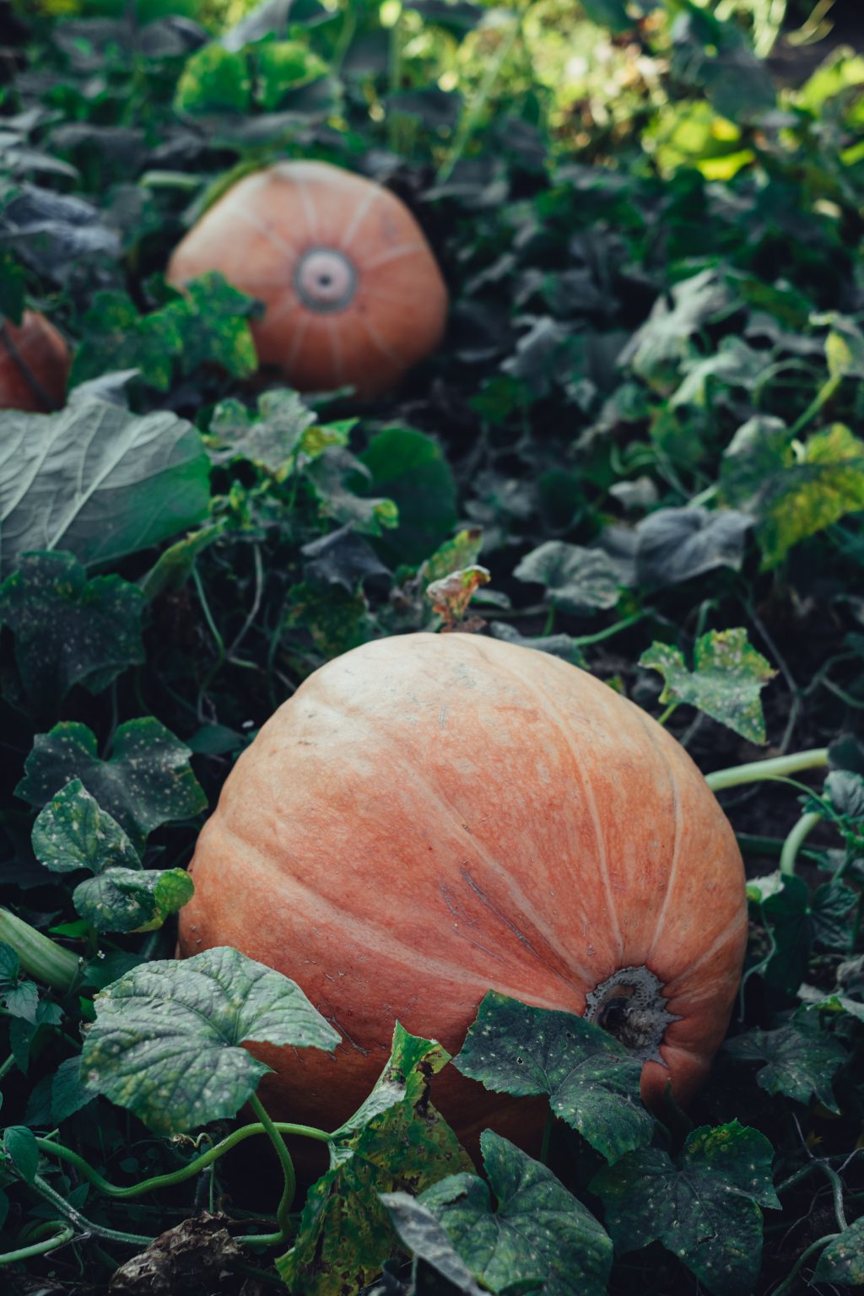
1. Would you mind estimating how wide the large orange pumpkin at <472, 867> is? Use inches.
13.0 inches
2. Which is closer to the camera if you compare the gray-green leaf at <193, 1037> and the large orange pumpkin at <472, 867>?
The gray-green leaf
